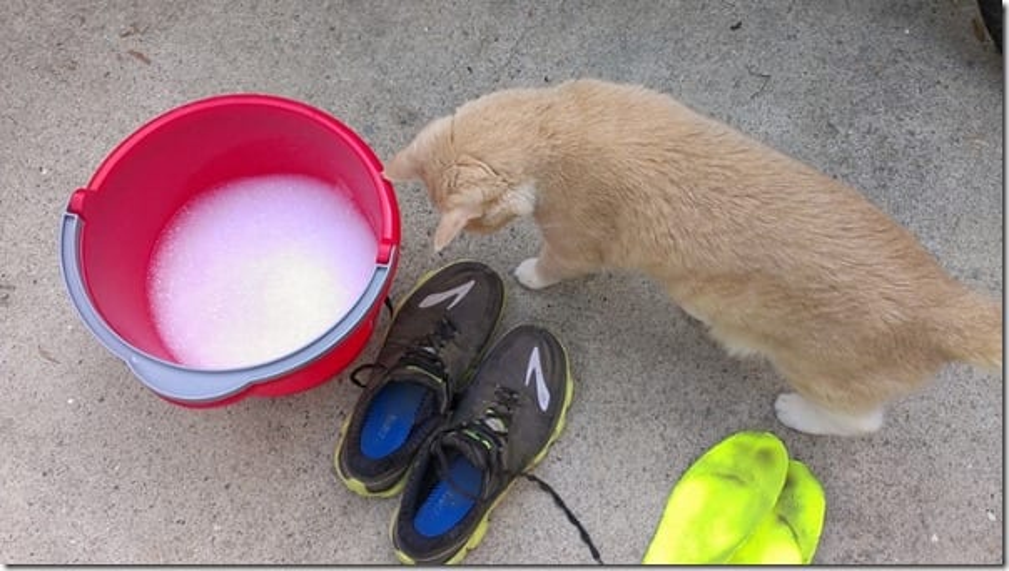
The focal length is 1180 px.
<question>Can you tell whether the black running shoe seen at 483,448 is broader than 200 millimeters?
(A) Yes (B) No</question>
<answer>B</answer>
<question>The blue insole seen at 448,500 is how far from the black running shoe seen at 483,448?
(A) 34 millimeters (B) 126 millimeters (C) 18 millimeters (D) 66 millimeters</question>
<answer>D</answer>
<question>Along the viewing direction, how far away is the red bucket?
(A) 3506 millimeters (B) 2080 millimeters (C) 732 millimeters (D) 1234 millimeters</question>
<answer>D</answer>
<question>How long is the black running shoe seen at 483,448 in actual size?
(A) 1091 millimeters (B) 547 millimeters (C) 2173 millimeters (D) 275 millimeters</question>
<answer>D</answer>
